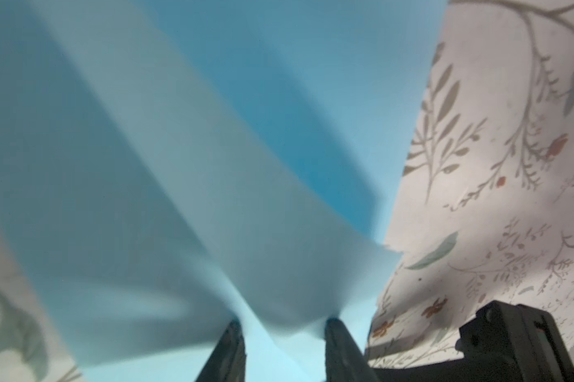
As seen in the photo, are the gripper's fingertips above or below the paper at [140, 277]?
below
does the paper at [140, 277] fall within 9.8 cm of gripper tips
yes
